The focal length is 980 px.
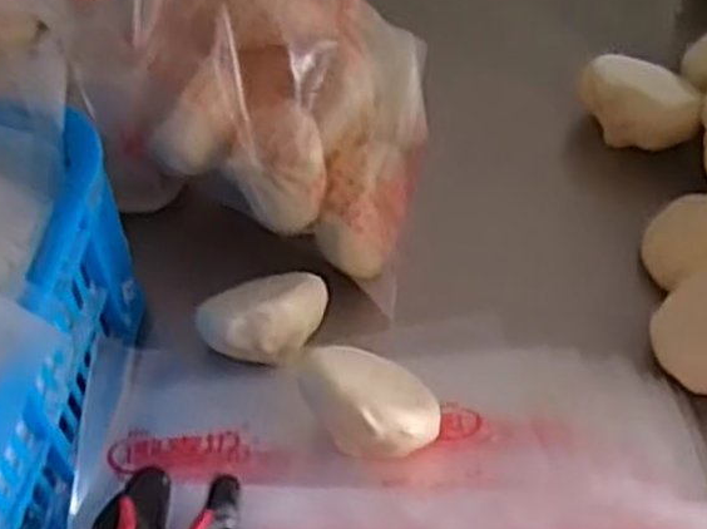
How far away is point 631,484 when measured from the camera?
500 mm

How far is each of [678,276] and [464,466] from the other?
184 mm

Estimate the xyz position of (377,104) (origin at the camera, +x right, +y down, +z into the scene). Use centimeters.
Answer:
(1.4, -9.3, 58.3)

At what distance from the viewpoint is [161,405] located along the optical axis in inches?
21.97

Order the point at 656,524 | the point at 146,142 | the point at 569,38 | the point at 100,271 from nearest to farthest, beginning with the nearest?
the point at 656,524 < the point at 100,271 < the point at 146,142 < the point at 569,38

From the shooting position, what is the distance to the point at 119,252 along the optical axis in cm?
57.4

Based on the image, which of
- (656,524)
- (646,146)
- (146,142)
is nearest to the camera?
(656,524)

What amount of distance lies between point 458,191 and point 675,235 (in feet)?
5.083

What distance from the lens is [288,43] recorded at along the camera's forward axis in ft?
1.800

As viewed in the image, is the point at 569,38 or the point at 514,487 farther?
the point at 569,38

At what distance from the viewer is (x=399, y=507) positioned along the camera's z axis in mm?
494

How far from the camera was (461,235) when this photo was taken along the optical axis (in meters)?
2.164

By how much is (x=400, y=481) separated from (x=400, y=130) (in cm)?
21.4

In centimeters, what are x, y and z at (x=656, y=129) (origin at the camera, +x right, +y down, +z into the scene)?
(19.4, -8.6, 64.9)

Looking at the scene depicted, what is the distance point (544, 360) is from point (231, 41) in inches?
9.95

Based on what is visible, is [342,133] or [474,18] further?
[474,18]

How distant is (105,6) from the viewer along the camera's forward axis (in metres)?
0.534

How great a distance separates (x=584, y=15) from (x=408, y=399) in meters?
1.616

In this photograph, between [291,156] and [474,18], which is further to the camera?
[474,18]

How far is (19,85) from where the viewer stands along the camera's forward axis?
51.6 centimetres

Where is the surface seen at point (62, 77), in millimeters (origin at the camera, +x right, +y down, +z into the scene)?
(-156, -100, 526)

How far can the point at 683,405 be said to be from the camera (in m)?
0.549

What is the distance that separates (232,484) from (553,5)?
1700mm
